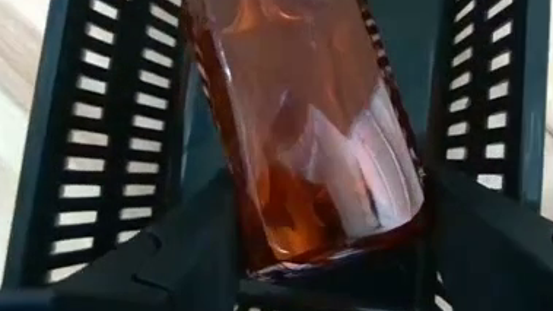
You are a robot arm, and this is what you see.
### distance from camera to the black basket located at <72, 72> (cm)? Answer in JSON.
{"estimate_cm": 11.5}

### Depth-wise, which is further back, the point at <169, 267> or the point at <161, 118>? Answer in JSON.
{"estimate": "point at <161, 118>"}

### From this vantage point, how far off is the point at <205, 24> (cm)? Answer in JSON.
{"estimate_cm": 10.1}

